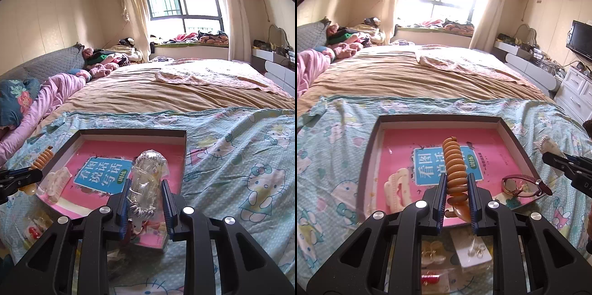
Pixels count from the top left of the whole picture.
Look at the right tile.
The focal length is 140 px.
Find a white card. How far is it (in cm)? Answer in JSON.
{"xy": [475, 252], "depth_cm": 13.6}
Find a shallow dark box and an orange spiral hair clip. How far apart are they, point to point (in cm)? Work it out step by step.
Shallow dark box: at (366, 163), depth ≈ 19.0 cm
Orange spiral hair clip: at (454, 168), depth ≈ 11.5 cm
Gap across the image ≈ 14.4 cm
Depth gap = 19.0 - 11.5 = 7.5 cm
Total distance = √(gap across the image² + depth gap²) = √(14.4² + 7.5²) = 16.2 cm
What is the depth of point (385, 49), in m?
0.967
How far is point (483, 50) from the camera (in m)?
2.270
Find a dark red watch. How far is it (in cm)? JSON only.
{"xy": [522, 186], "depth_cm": 25.3}
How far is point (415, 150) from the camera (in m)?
0.267
